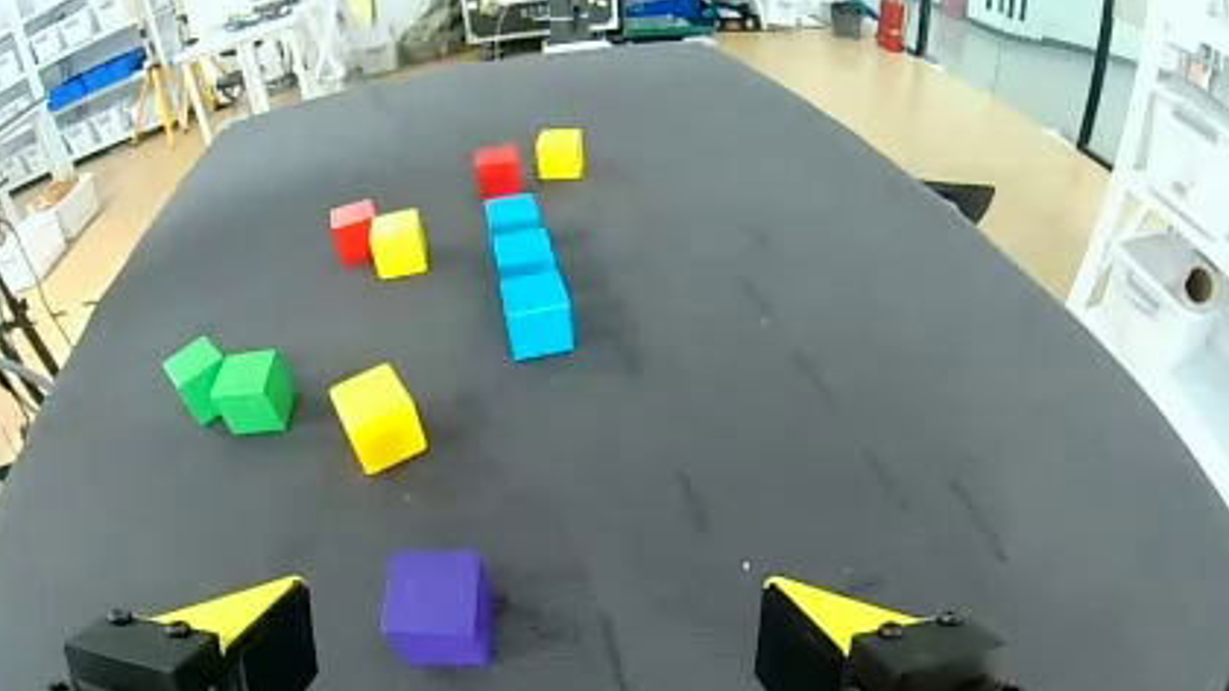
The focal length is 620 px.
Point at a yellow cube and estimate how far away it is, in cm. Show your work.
Position in the image: (373, 405)
Opposite edges: (358, 374), (401, 461)
Span in the image = sqrt((401 - 358)**2 + (461 - 374)**2) = 97 px
Physical span ~ 4.2 cm
Depth = focal length * physical span / span in the image = 620 * 4.2 / 97 = 26.8 cm
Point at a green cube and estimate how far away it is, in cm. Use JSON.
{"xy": [256, 393], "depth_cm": 26.4}
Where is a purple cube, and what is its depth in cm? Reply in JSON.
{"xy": [437, 598], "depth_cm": 18.1}
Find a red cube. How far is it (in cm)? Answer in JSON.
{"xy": [352, 218], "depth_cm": 38.1}
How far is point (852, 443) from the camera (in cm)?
24.8
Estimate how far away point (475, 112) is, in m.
0.594
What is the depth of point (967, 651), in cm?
6.1
